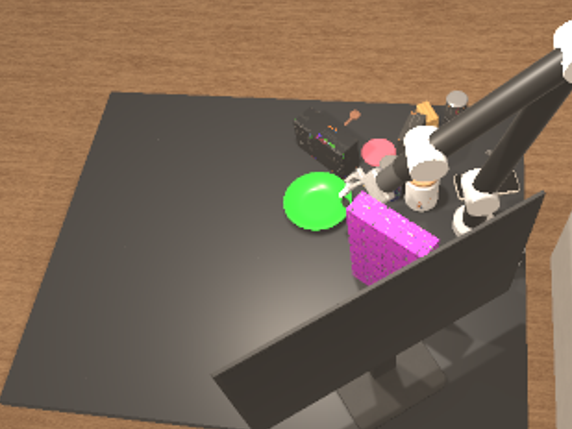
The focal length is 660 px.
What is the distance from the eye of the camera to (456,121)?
3.917 ft

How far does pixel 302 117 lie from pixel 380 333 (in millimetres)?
709

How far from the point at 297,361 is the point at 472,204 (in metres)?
0.58

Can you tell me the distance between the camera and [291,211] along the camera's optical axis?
1653 mm

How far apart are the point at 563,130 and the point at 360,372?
184.4 centimetres

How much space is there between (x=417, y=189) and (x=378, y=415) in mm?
526

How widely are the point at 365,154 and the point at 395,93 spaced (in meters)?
1.26

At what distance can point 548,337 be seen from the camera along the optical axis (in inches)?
88.21

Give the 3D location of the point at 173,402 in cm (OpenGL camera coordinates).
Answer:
(-24.8, -41.5, -145.2)

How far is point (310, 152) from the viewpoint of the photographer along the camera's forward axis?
1745 millimetres

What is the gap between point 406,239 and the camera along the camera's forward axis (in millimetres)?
1251

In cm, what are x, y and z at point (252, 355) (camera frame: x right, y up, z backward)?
(-4.8, -21.0, -97.0)

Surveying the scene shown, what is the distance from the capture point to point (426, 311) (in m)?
1.20

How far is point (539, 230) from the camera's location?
2.46 m

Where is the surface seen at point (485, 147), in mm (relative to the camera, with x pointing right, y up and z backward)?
(519, 175, -1697)

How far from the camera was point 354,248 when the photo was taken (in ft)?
4.68

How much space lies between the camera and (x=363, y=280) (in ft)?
5.01
